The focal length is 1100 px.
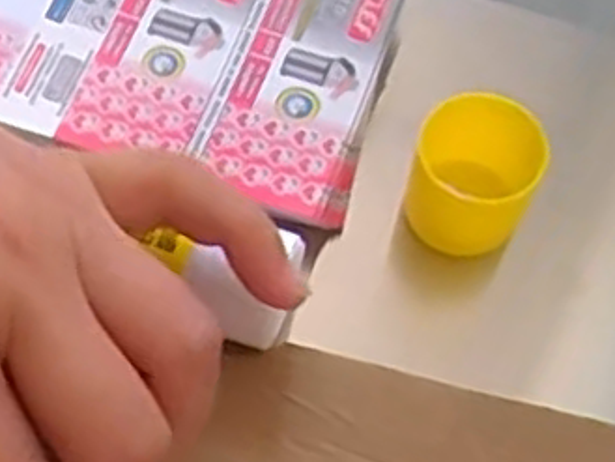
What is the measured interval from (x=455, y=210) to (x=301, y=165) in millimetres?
39

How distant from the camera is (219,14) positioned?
0.295m

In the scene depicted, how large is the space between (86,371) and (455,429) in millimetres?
94

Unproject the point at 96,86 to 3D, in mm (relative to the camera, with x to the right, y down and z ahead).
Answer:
(-54, -36, 282)

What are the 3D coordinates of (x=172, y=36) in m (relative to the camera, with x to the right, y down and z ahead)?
(-0.035, -0.050, 0.292)

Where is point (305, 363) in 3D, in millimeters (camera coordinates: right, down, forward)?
(0, 31, 256)

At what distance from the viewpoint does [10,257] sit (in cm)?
19.2

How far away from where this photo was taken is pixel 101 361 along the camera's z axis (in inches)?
7.87

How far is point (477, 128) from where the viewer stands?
0.867 feet

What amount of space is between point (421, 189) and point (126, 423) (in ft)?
0.328

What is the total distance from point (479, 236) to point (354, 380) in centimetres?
4.7

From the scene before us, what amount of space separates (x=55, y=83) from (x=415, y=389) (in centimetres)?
11.9

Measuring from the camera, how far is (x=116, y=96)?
0.282 metres

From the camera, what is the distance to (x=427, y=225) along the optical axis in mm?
272

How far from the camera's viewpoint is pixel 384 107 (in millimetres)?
310

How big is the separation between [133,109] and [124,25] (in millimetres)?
26

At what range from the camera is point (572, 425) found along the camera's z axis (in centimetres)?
25.1

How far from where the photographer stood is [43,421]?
7.77 inches
